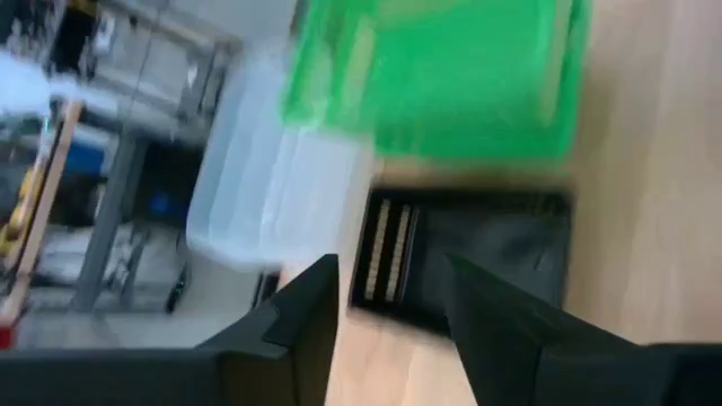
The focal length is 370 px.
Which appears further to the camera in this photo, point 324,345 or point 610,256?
point 610,256

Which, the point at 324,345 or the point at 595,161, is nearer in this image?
the point at 324,345

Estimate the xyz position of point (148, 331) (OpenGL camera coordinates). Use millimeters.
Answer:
(-1531, -883, -2570)

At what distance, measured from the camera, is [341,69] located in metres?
0.236

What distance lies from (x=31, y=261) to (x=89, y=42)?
1.349m

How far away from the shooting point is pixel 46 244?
2.208 meters

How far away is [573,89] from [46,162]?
8.199ft

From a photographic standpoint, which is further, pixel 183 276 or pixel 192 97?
pixel 192 97

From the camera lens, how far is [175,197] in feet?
7.168

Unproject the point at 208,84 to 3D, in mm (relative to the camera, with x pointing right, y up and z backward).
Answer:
(-1118, 880, -2607)

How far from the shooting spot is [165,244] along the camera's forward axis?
266.5 cm

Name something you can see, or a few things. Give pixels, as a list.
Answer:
- black basket (464, 250)

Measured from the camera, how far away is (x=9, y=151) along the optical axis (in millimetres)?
2019

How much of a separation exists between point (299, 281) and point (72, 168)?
117.82 inches

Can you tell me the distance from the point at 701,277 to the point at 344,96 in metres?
0.235

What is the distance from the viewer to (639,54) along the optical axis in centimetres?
25.2

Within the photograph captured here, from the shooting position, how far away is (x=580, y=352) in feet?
0.174

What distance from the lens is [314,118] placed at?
22.4 cm
